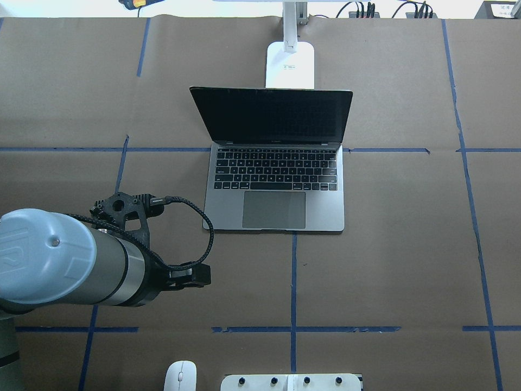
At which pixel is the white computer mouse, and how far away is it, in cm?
(180, 374), 70.5 cm
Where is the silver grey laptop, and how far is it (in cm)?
(276, 161), 87.7 cm
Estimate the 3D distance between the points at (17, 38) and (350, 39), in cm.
89.1
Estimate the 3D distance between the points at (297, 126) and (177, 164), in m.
0.295
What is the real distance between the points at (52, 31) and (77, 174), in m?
0.451
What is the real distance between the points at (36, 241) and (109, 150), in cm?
66.0
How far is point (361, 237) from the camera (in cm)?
82.4
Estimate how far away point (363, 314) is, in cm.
76.7
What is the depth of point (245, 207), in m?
0.839
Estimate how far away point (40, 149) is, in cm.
89.2
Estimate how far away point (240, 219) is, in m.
0.826
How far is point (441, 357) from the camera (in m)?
0.740
